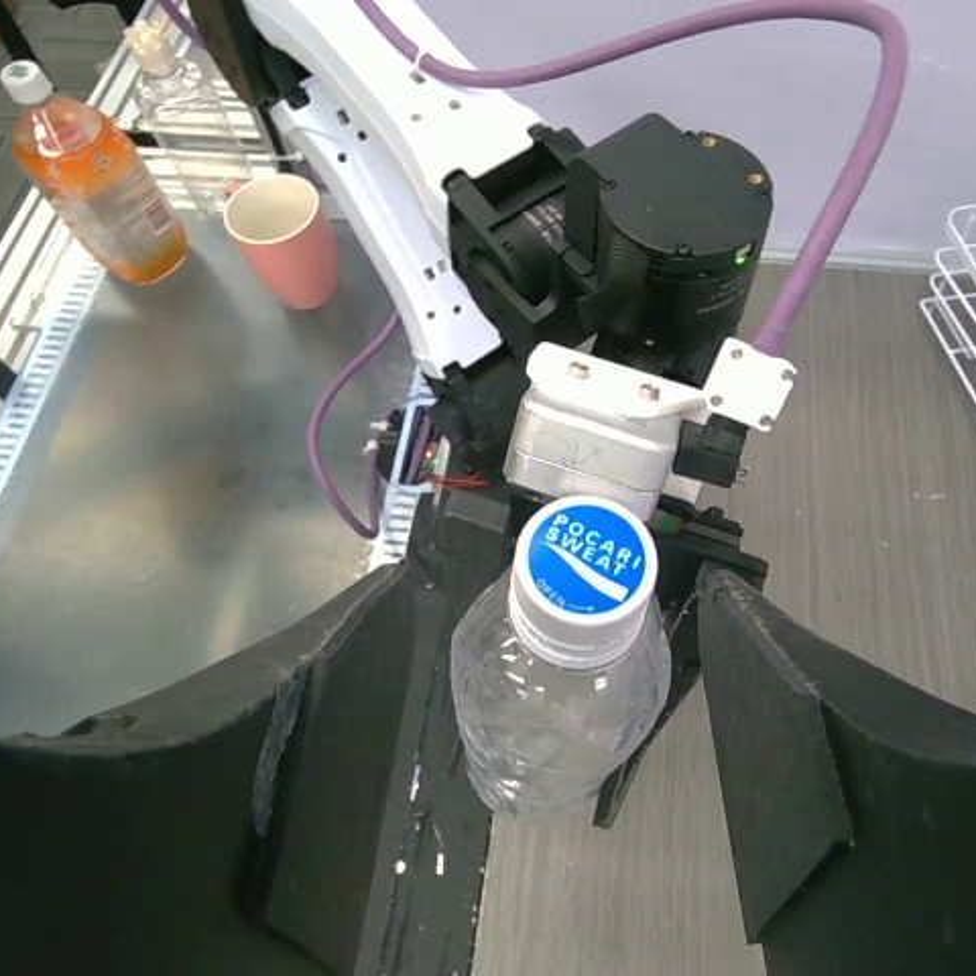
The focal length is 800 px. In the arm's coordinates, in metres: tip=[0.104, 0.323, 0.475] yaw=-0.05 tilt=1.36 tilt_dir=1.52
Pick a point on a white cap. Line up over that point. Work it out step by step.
White cap: at (586, 564)
Where the gripper would land: (553, 593)
Offset right in the picture ~ 0.006 m
Offset up in the picture ~ 0.006 m
Picture right, in the arm's axes = (cos(yaw), sin(yaw)) = (cos(-0.05), sin(-0.05)) = (0.999, -0.050)
Picture up, in the arm's axes = (-sin(yaw), cos(yaw)) = (0.050, 0.999)
Move = offset right * picture right + offset up * picture up = 0.006 * (0.999, -0.050) + 0.006 * (0.050, 0.999) = (0.006, 0.006) m
Target = tip + move = (0.104, 0.323) + (0.006, 0.006) = (0.110, 0.329) m
Length of the move = sqrt(0.006**2 + 0.006**2) = 0.008 m
Already lined up (within 0.02 m)? 0.008 < 0.02, so yes
